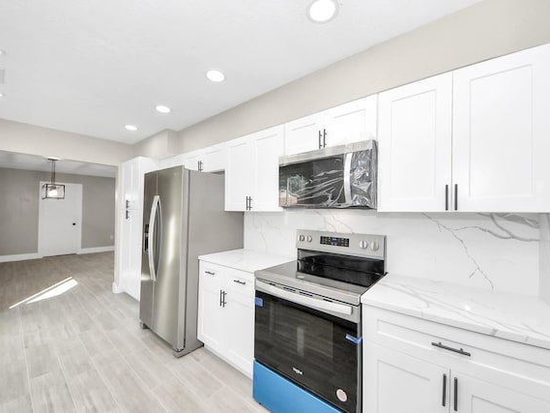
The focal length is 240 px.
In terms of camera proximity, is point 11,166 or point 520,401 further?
point 11,166

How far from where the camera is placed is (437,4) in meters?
1.39

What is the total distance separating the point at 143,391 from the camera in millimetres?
1882

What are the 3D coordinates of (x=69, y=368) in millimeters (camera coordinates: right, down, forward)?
(-1889, 1480, 2144)

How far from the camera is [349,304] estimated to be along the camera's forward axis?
1.35m

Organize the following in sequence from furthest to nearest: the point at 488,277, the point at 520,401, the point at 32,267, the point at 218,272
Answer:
the point at 32,267
the point at 218,272
the point at 488,277
the point at 520,401

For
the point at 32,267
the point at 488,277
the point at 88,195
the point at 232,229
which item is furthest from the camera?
the point at 88,195

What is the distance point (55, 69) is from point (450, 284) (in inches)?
139

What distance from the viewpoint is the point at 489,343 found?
101cm

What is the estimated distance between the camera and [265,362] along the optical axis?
1757 mm

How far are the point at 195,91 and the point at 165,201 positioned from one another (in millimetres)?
1196

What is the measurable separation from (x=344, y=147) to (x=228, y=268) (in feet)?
4.68

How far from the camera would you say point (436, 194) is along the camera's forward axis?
141 centimetres

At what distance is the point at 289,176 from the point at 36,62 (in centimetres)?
229

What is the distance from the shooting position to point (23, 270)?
5.52 m

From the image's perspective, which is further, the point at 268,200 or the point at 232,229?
the point at 232,229

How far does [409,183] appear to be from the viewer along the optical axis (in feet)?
4.94

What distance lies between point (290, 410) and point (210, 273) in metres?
1.28

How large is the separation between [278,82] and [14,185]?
8.44 m

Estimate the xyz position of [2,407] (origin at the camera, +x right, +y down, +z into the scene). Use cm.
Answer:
(-199, 146, 170)

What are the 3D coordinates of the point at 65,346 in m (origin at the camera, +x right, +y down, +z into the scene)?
(-2.23, 1.49, 2.48)

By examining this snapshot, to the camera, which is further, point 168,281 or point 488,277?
point 168,281

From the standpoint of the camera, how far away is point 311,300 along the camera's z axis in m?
1.50
